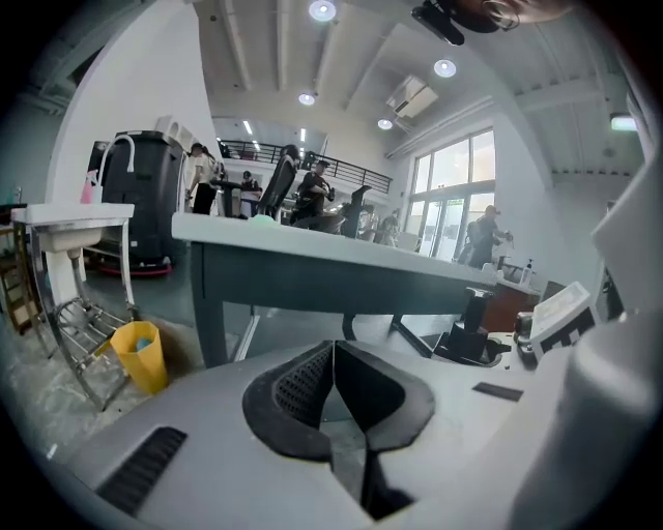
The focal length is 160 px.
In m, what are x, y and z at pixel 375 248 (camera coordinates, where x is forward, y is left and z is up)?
(0.210, -0.060, 0.022)

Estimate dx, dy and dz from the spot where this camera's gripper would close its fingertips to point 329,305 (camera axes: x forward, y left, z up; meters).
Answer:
(0.115, 0.011, -0.007)

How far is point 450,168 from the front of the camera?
3.73m

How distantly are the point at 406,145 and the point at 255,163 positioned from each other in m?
5.75

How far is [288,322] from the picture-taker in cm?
58.1

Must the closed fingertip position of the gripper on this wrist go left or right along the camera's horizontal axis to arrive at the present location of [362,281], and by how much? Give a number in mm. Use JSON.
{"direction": "right", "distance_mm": 36}

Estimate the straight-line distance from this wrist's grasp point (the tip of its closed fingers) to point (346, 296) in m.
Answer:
0.12

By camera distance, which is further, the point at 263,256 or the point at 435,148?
the point at 435,148

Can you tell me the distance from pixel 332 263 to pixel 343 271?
20 mm

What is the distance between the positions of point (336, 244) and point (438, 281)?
8.32 inches

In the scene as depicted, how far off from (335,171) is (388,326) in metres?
6.48

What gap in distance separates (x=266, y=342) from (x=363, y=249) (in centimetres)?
42.9

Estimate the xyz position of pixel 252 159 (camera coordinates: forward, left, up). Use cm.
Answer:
(510.0, 311.8, 412.8)

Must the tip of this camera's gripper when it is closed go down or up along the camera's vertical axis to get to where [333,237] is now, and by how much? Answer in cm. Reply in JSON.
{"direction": "up", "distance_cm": 8.7}

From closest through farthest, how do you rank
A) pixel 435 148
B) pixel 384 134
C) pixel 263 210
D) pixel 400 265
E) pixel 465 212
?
pixel 400 265
pixel 263 210
pixel 465 212
pixel 435 148
pixel 384 134

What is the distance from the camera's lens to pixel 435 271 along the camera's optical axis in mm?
251

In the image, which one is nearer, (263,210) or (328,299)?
(328,299)

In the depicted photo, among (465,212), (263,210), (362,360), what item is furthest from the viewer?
(465,212)

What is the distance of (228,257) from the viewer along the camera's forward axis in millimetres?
173

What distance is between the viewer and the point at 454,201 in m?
3.69

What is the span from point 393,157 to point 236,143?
21.280ft

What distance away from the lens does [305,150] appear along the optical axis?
211.99 inches

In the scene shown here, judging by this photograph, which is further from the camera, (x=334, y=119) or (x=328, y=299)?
(x=334, y=119)

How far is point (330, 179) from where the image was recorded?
5.81 metres

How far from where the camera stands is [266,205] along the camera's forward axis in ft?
3.47

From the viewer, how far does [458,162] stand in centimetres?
343.1

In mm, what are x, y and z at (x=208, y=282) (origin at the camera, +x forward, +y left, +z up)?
(176, 163, -23)
